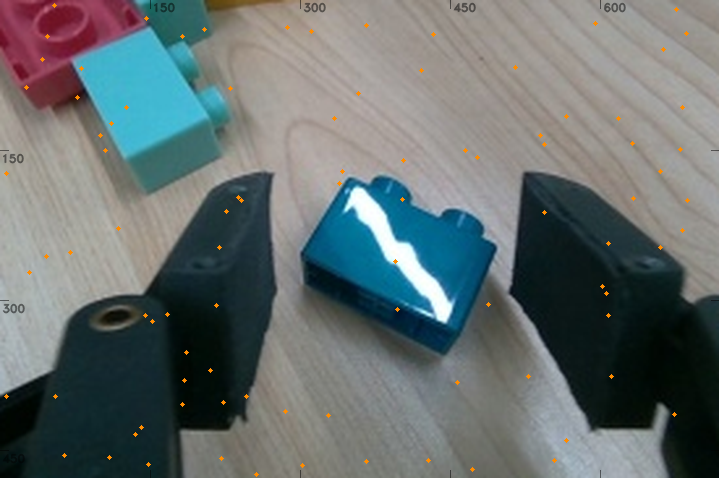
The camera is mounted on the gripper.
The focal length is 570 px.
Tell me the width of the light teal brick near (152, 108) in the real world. Close to 2.0 cm.
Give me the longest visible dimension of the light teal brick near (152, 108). Estimated 3.3 cm.
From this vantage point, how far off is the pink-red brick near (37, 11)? The pink-red brick near (37, 11) sits about 14.0 cm away.
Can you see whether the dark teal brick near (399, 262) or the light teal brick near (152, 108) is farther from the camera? The farther one is the light teal brick.
